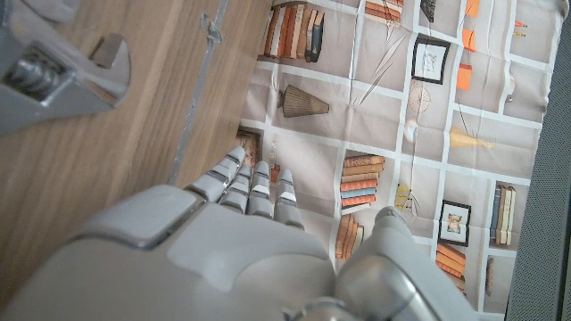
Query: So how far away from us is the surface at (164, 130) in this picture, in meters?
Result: 0.191
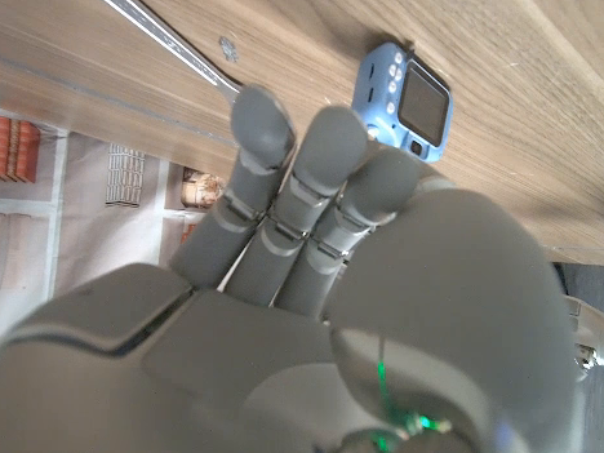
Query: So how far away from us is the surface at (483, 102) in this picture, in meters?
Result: 0.218
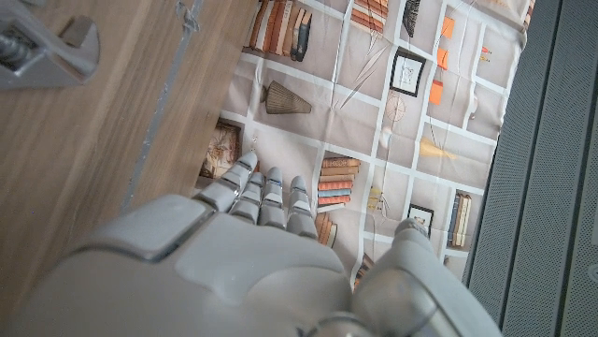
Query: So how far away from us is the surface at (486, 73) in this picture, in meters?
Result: 0.673
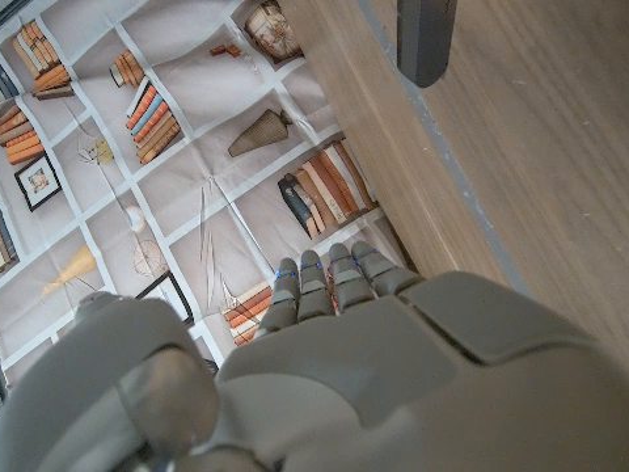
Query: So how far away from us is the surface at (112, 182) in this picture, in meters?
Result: 0.563
